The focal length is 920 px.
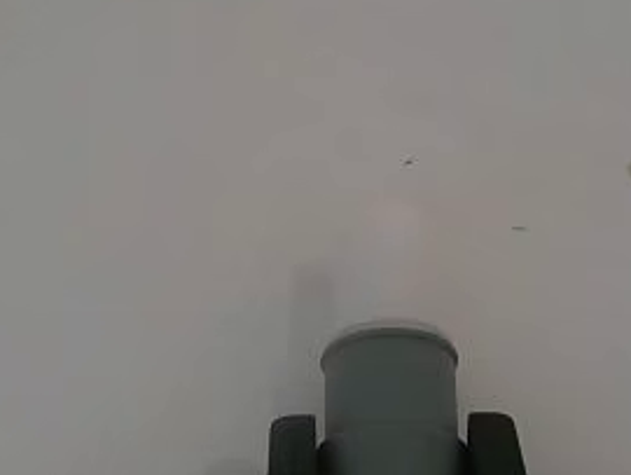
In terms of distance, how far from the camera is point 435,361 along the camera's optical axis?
0.530 feet

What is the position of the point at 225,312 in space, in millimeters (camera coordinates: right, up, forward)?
(-17, -15, 180)

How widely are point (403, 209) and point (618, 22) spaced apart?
7.7cm

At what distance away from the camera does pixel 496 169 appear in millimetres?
198

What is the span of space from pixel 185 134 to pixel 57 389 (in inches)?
2.52

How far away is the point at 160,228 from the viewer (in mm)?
192

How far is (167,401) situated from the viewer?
17.0 cm

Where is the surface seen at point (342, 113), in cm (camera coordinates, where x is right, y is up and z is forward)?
(0.6, 2.7, 20.8)

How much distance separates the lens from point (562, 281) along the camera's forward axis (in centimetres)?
18.1

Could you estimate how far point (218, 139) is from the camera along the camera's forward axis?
0.671ft

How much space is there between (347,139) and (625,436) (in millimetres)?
86

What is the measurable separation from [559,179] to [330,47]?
0.203ft

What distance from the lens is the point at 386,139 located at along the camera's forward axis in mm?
203

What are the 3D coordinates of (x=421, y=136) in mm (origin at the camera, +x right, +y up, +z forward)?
(23, 21, 203)

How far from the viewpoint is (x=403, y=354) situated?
0.528ft

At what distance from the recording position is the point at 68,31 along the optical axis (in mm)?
223

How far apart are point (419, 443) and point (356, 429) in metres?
0.011

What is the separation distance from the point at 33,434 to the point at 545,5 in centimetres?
15.2
